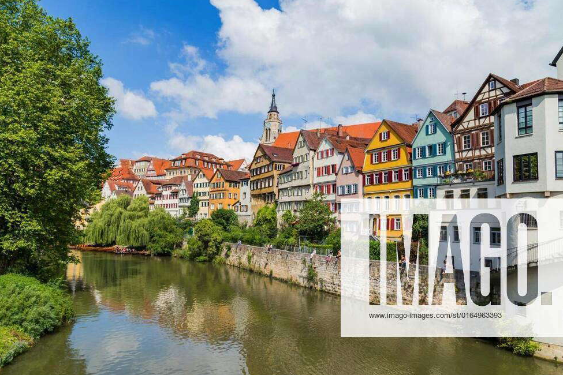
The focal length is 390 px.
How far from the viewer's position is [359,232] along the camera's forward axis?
113 feet

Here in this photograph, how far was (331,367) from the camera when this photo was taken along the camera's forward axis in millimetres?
15871

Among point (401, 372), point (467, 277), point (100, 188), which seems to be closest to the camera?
point (401, 372)

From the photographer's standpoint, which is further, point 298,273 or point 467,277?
point 298,273

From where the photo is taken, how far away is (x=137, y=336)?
19.5 meters

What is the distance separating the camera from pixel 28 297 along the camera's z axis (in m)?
16.9

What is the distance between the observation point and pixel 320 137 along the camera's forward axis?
47.4m

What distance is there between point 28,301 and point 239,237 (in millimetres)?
27865

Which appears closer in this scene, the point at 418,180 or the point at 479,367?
the point at 479,367

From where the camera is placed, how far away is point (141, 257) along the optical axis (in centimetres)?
5071

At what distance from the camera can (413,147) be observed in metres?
31.2

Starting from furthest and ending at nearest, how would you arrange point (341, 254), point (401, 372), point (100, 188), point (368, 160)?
1. point (368, 160)
2. point (341, 254)
3. point (100, 188)
4. point (401, 372)

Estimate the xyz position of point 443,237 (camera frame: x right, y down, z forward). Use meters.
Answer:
(10.76, 3.36, 25.83)

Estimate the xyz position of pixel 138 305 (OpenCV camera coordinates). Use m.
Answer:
(-9.49, 7.83, 25.88)

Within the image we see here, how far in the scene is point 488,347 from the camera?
1699cm

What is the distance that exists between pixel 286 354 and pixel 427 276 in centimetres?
884

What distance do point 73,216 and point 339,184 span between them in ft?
78.3

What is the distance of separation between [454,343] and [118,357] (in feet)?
49.2

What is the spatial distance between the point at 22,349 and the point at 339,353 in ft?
43.6

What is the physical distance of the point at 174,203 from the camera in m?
73.9

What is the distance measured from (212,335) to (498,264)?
14.9 meters

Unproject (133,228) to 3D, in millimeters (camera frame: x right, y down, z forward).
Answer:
(-19790, 5457, 52284)

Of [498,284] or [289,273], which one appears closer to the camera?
[498,284]
